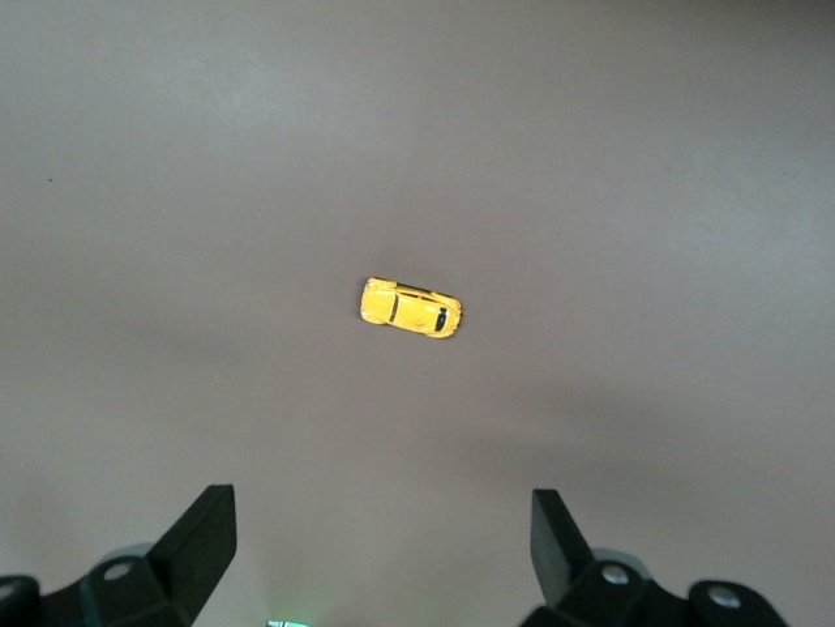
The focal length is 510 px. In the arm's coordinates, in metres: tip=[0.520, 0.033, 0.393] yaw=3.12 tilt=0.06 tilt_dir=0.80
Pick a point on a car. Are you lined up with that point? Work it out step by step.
Car: pixel (412, 308)
Going straight down, the gripper lands at: (421, 317)
Error right in the image ≈ -0.009 m
Error up in the image ≈ 0.009 m
Image right, in the arm's axes = (cos(yaw), sin(yaw)) = (cos(3.12), sin(3.12)) = (-1.000, 0.022)
Image up, in the arm's axes = (-sin(yaw), cos(yaw)) = (-0.022, -1.000)
Move = error right × image right + error up × image up = -0.009 × (-1.000, 0.022) + 0.009 × (-0.022, -1.000) = (0.009, -0.009) m
Target = tip + move = (0.520, 0.033) + (0.009, -0.009) = (0.529, 0.024) m
Distance to move = √(0.009² + (-0.009)²) = 0.013 m
Lined up (within 0.02 m)? 0.013 < 0.02, so yes
